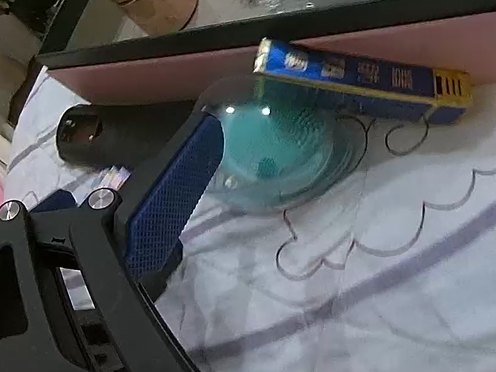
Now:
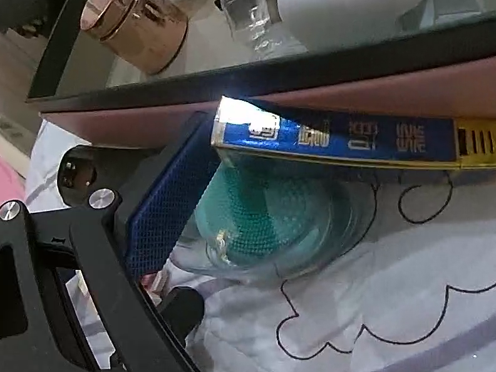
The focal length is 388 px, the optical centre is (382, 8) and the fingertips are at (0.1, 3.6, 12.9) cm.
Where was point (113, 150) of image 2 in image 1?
[118, 107]
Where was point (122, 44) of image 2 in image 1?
[136, 9]
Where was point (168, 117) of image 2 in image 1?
[189, 67]
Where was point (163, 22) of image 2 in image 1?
out of view
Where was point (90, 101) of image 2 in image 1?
[102, 55]
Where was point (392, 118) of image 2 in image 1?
[389, 63]
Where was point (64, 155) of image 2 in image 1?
[65, 113]
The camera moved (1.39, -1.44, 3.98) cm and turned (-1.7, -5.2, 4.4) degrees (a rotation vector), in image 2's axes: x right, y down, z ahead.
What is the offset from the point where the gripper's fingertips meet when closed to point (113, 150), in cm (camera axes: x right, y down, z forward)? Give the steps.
Match in image 1: (118, 107)
Lens distortion: too large to triangulate
Depth: about 16.9 cm
Right of the camera: about -15.2 cm
Down from the camera: about 8.1 cm
From the fingertips = (right, down, depth) - fingertips = (-15.2, 8.1, 16.9) - (0.1, 3.6, 12.9) = (-15.3, 4.5, 4.0) cm
Would the fingertips close on that exact spot? no
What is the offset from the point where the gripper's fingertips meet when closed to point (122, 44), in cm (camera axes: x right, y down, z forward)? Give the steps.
Match in image 1: (136, 9)
Lens distortion: too large to triangulate
Depth: about 17.6 cm
Right of the camera: about -14.2 cm
Down from the camera: about 2.0 cm
From the fingertips = (right, down, depth) - fingertips = (-14.2, 2.0, 17.6) - (0.1, 3.6, 12.9) = (-14.3, -1.6, 4.7) cm
Would the fingertips close on that exact spot? no
